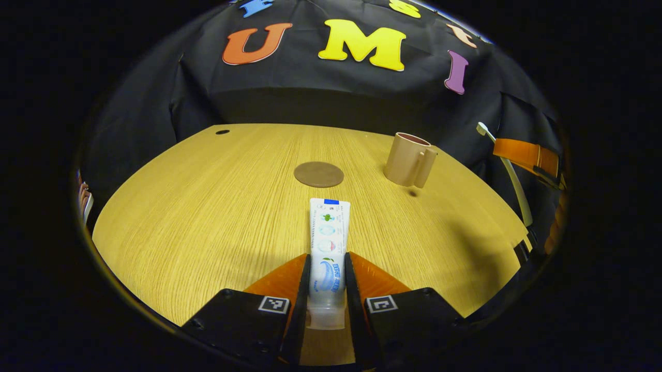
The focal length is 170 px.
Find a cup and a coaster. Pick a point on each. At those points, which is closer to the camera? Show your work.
Cup: at (412, 155), depth ≈ 26.2 cm
Coaster: at (316, 173), depth ≈ 29.3 cm
Depths: 26.2 < 29.3
Answer: cup
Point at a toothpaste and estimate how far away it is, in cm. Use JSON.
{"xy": [329, 211], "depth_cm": 15.9}
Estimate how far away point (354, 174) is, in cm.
31.1
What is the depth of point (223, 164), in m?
0.28
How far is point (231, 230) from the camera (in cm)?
16.6
